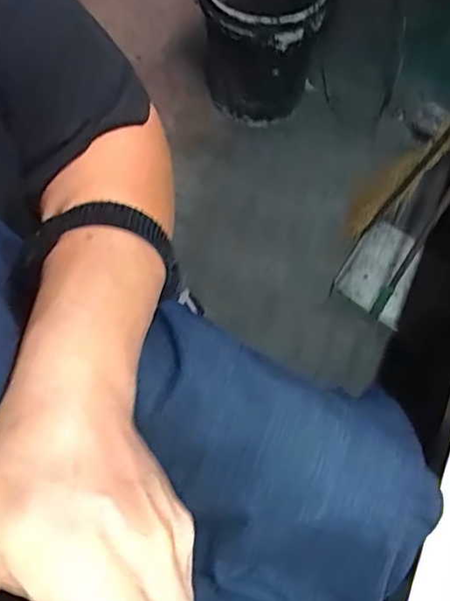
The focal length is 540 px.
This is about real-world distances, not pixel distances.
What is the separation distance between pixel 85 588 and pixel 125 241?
0.169m

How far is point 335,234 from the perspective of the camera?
1.390 meters

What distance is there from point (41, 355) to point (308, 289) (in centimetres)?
121.5

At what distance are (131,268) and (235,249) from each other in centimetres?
127.2

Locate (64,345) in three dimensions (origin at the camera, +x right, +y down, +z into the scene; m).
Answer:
(-0.069, 0.019, 0.239)

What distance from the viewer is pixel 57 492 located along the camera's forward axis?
0.188 meters

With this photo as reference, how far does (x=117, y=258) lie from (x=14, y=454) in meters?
0.116

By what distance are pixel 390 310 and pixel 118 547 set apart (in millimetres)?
1218

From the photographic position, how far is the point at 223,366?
46.7 cm

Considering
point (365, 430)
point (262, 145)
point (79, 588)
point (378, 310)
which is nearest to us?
point (79, 588)

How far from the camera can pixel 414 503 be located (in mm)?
421

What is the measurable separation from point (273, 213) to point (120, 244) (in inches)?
49.68

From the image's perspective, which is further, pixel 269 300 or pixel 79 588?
pixel 269 300

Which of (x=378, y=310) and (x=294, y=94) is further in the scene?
(x=294, y=94)

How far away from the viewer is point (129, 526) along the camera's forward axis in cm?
18.9

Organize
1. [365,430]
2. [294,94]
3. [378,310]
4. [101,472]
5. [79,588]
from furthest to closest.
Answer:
1. [294,94]
2. [378,310]
3. [365,430]
4. [101,472]
5. [79,588]

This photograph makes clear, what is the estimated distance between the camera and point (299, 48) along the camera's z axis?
1.288 metres

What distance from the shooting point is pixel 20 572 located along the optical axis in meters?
0.175

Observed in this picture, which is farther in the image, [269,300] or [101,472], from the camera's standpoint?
[269,300]

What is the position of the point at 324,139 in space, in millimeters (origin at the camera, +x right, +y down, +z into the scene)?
(275, -444, 1452)

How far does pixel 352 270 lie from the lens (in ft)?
4.378

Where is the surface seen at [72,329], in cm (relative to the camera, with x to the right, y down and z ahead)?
(-6.7, 1.3, 24.6)

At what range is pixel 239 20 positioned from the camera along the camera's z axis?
3.945 feet
